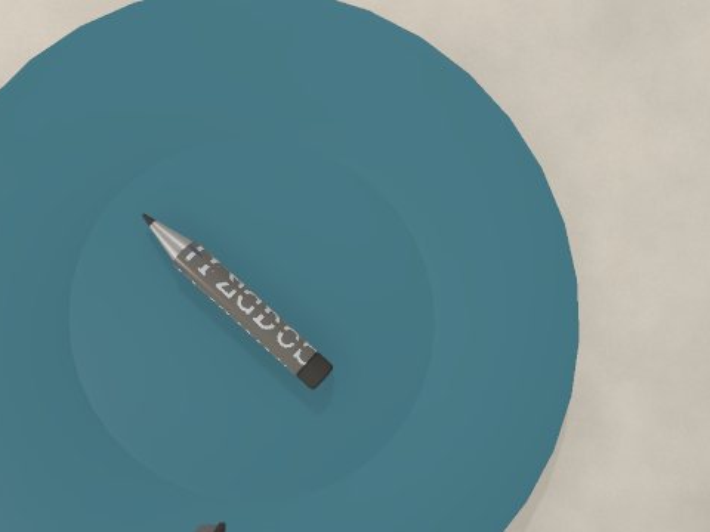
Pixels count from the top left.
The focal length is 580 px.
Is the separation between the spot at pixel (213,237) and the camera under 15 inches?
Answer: yes
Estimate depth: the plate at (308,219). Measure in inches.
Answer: 8.8 inches
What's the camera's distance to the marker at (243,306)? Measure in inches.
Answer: 8.5 inches
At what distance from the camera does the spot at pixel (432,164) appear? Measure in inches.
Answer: 8.4 inches
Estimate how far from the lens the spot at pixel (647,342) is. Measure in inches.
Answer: 8.7 inches
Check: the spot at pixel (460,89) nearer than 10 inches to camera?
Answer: yes
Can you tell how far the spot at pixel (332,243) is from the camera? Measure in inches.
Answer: 8.8 inches
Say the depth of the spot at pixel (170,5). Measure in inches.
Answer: 8.4 inches
